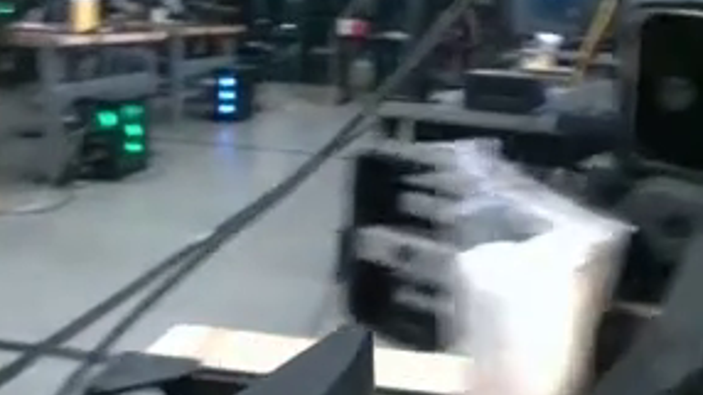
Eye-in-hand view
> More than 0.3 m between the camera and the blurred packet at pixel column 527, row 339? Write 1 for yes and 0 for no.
0
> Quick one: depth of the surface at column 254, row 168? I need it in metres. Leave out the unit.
5.16
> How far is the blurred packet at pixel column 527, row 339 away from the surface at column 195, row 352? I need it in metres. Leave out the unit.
0.52
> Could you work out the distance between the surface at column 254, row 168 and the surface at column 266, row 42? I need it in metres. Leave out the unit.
1.43
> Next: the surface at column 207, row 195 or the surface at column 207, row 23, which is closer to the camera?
surface at column 207, row 195
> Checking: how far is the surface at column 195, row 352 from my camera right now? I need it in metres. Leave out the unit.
0.63
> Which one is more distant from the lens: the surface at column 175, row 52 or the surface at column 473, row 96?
surface at column 175, row 52
